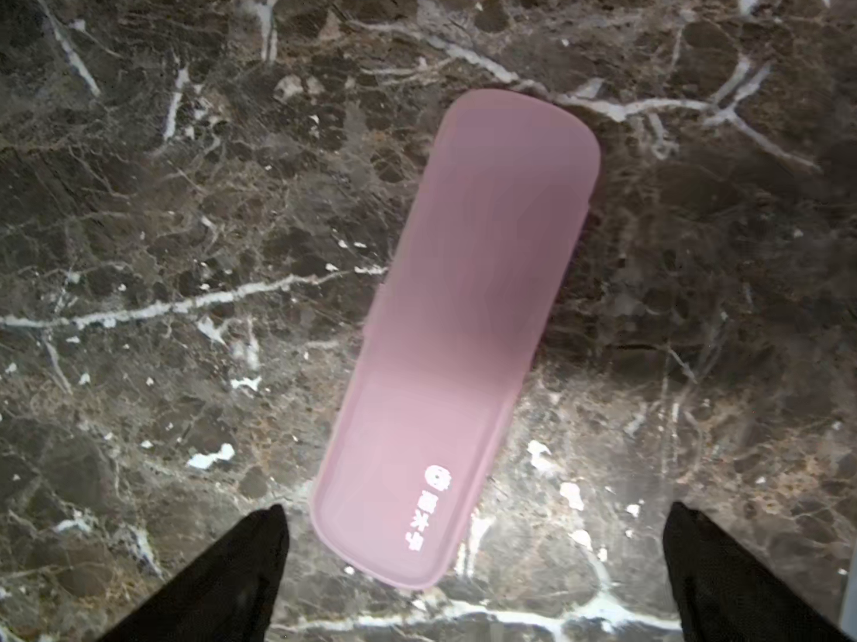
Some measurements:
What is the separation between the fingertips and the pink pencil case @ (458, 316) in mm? Approximately 111 mm.
